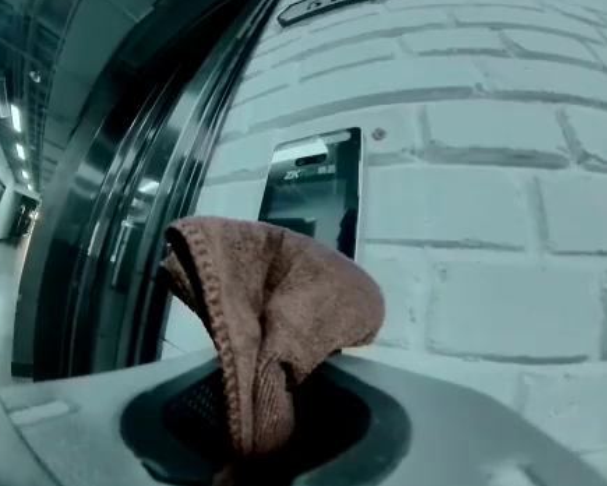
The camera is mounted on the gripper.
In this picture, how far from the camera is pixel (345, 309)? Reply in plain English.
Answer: 9.0 centimetres.
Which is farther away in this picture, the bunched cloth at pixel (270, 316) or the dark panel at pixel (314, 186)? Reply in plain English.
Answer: Probably the dark panel.
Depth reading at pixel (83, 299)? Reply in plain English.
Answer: The depth is 64.8 centimetres.
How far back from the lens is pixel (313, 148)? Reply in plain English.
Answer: It's 14.8 centimetres away.
